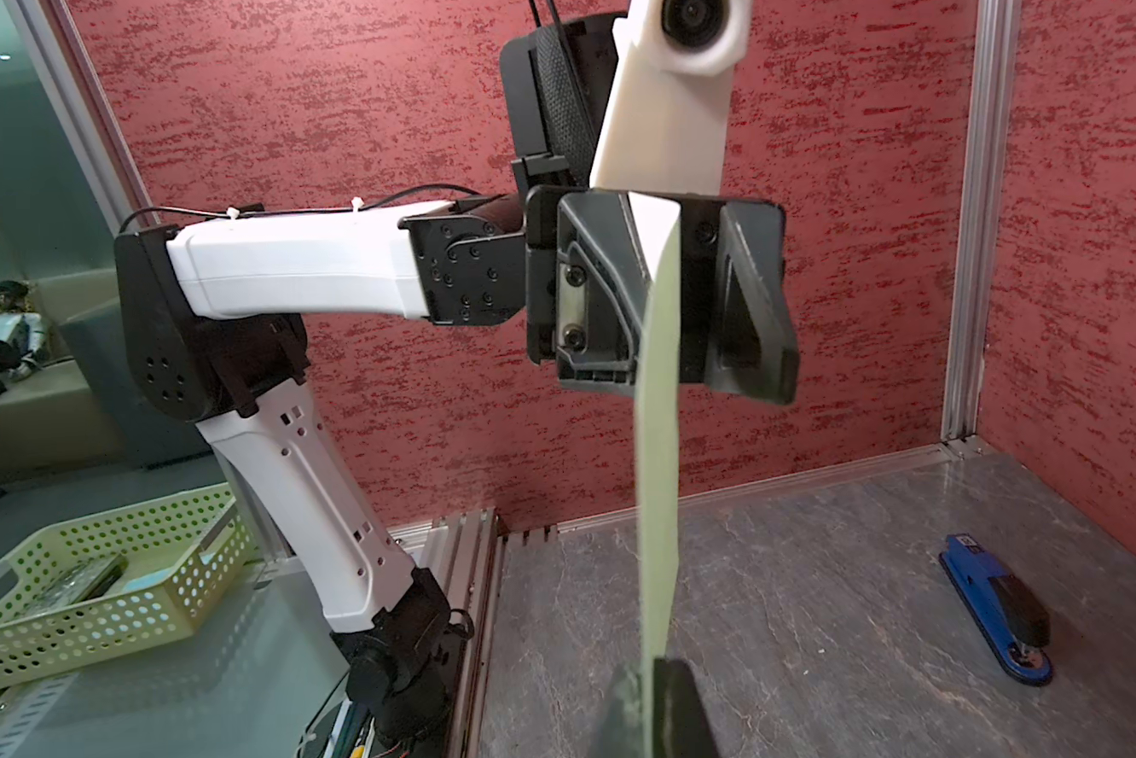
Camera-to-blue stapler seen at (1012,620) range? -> 0.520 metres
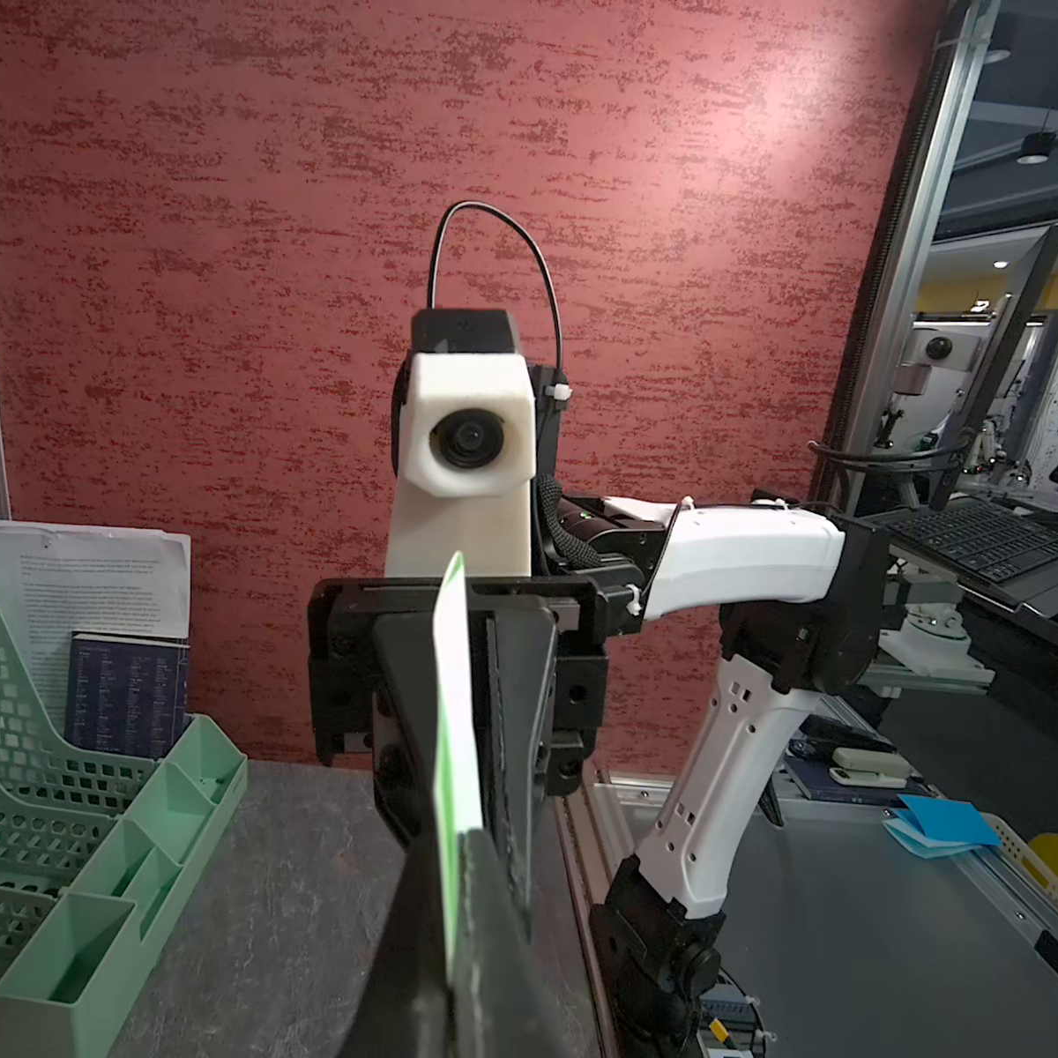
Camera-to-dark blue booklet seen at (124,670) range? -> 0.687 metres
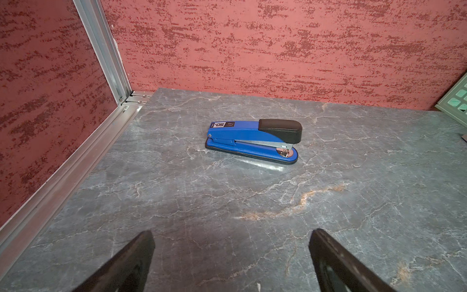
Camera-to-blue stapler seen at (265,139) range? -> 0.250 metres
